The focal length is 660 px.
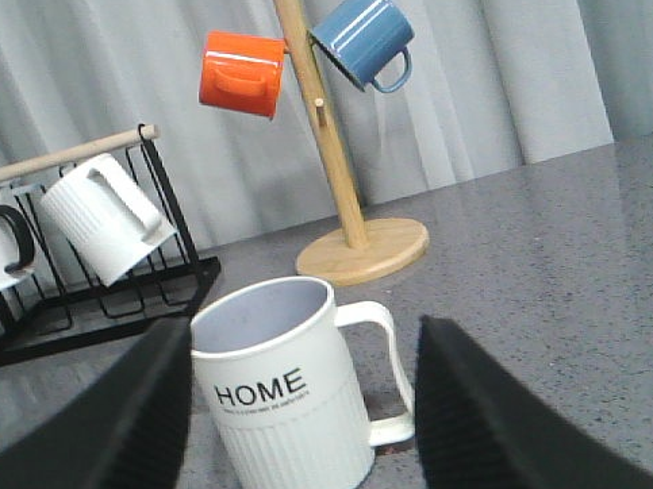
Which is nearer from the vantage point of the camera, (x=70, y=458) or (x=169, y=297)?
(x=70, y=458)

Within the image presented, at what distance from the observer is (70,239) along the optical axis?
0.596 metres

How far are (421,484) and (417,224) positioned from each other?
338 mm

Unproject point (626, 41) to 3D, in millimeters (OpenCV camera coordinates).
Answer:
(313, -213, 702)

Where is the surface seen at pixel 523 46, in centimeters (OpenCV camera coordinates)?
(20.8, -20.9, 70.4)

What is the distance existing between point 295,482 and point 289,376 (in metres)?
0.058

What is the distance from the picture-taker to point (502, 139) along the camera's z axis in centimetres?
76.1

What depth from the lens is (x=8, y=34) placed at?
0.750 m

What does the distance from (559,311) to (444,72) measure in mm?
365

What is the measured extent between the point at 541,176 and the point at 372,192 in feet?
0.624

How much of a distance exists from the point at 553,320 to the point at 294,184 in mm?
417

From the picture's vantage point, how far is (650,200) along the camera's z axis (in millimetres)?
580

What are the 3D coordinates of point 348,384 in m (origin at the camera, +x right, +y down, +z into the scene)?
(0.011, 0.071, 0.347)

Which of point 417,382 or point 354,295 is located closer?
point 417,382

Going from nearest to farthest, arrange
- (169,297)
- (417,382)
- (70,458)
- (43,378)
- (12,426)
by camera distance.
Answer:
(70,458) → (417,382) → (12,426) → (43,378) → (169,297)

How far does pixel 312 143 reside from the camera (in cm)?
77.6

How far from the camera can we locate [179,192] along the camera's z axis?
0.816m

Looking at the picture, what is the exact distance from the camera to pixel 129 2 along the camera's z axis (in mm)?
719

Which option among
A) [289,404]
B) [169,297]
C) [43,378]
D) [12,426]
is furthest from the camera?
[169,297]

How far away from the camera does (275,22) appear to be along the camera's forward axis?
2.312ft

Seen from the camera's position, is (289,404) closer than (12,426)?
Yes

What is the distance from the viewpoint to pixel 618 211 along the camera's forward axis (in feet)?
1.898

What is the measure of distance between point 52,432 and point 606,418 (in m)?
0.326
